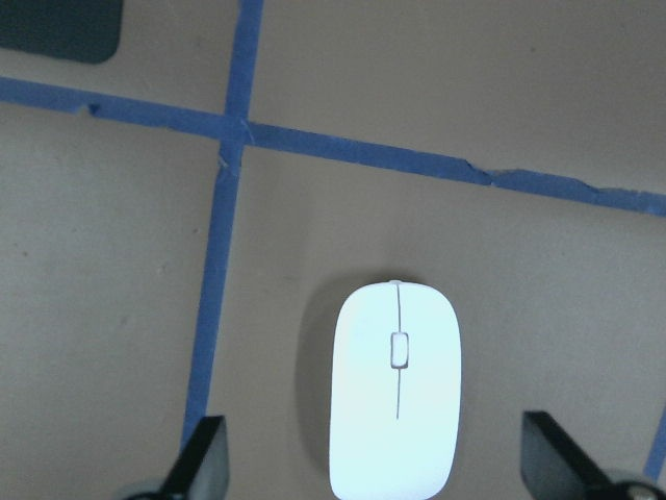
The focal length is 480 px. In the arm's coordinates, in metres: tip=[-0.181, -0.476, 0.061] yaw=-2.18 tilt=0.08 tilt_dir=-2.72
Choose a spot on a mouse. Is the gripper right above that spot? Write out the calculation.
Mouse: pixel (396, 344)
Spot straight below the gripper: (354, 366)
Error right in the picture ≈ 0.019 m
Error up in the picture ≈ 0.008 m
Picture right, in the arm's axes = (cos(yaw), sin(yaw)) = (cos(-2.18), sin(-2.18)) = (-0.572, -0.820)
Picture up, in the arm's axes = (-sin(yaw), cos(yaw)) = (0.820, -0.572)
Move = error right · picture right + error up · picture up = 0.019 · (-0.572, -0.820) + 0.008 · (0.820, -0.572) = (-0.004, -0.020) m
Target = tip + move = (-0.181, -0.476) + (-0.004, -0.020) = (-0.185, -0.496) m
Length of the move = √((-0.004)² + (-0.020)²) = 0.02040 m
Lined up (within 0.02 m)? 0.02040 ≥ 0.02, so no
